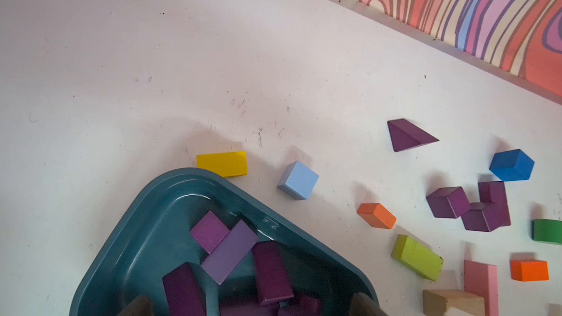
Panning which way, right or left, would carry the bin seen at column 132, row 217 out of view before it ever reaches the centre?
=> Right.
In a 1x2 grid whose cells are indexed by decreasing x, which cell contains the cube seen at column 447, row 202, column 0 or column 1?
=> Column 0.
